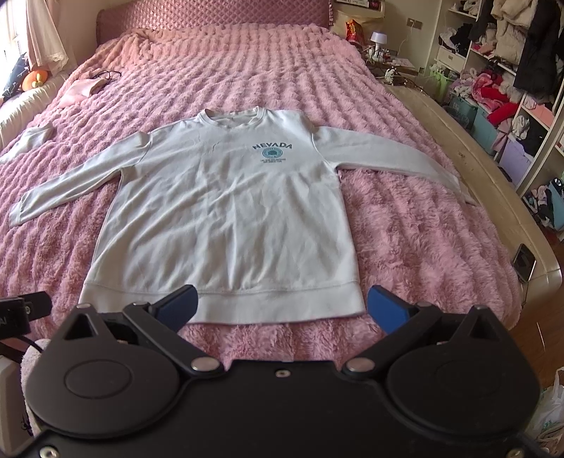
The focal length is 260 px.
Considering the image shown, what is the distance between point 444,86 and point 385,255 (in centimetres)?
245.3

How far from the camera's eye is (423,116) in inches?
38.75

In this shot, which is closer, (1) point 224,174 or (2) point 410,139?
(1) point 224,174

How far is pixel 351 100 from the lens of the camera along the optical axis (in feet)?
2.729

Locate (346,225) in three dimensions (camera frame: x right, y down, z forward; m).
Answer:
(0.108, -0.005, 0.449)

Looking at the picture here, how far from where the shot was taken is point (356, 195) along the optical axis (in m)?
0.518

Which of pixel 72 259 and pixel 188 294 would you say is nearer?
pixel 188 294

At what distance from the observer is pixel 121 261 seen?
396mm

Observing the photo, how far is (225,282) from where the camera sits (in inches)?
15.40

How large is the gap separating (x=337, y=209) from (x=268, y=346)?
0.269m

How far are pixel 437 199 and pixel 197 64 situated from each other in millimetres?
1291

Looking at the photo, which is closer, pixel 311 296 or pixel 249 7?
pixel 311 296

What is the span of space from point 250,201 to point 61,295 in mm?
404

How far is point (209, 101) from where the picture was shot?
0.806m

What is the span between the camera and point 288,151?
0.608 metres

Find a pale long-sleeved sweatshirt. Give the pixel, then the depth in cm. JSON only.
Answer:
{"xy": [225, 211], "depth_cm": 47.3}

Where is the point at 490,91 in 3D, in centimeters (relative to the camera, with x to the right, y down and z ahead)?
(161.9, -107.5, 138.7)

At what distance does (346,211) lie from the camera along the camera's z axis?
483mm

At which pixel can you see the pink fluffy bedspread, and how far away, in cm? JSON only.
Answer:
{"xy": [405, 246], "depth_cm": 42.5}
